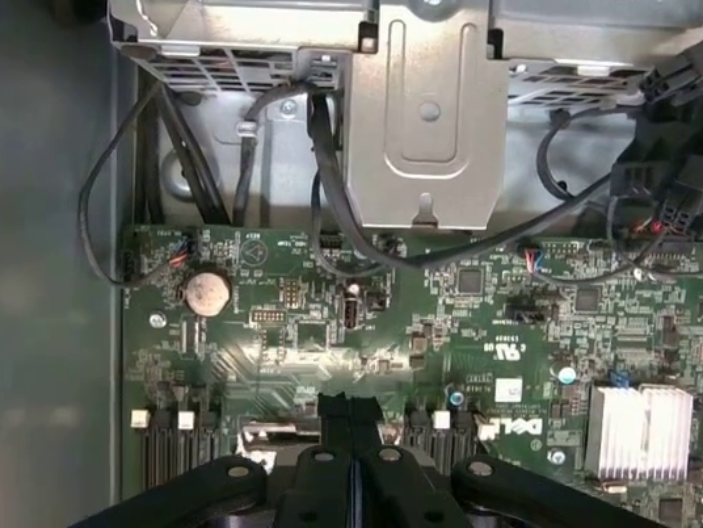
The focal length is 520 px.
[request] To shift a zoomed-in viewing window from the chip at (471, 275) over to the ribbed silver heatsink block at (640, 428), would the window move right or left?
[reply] right
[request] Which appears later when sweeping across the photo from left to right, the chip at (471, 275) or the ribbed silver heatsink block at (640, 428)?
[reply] the ribbed silver heatsink block
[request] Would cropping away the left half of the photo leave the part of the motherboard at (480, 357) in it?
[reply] yes
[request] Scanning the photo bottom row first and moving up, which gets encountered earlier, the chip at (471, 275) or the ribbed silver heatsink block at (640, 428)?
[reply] the ribbed silver heatsink block
